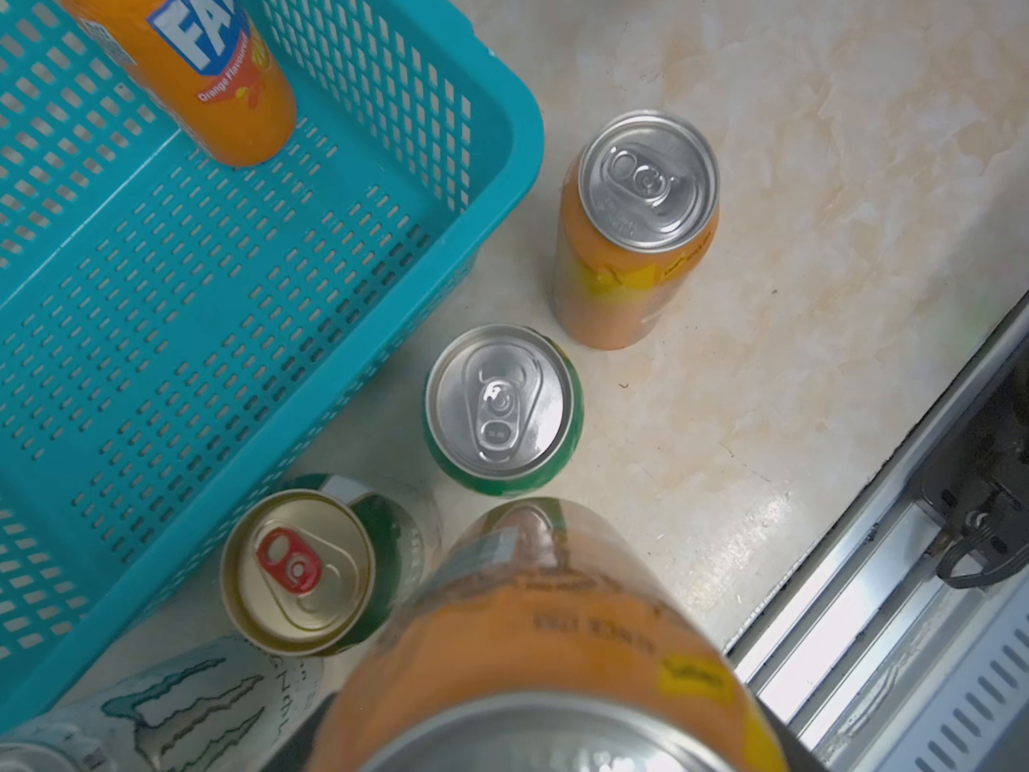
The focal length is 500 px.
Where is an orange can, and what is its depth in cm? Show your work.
Pixel: (641, 183)
Edges: (560, 224), (713, 237)
Apparent size = sqrt((713 - 560)**2 + (237 - 224)**2) = 154 px
Physical size ~ 5.9 cm
Distance from the camera = focal length * physical size / apparent size = 500 * 5.9 / 154 = 19.2 cm
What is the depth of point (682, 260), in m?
0.195
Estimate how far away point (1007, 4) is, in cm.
32.1
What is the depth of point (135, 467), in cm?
28.8
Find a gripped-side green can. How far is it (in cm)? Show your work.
Pixel: (502, 385)
Edges: (424, 403), (583, 417)
Apparent size = sqrt((583 - 424)**2 + (417 - 403)**2) = 160 px
Physical size ~ 5.9 cm
Distance from the camera = focal length * physical size / apparent size = 500 * 5.9 / 160 = 18.4 cm
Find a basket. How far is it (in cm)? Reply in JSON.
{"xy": [95, 320], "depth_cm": 29.9}
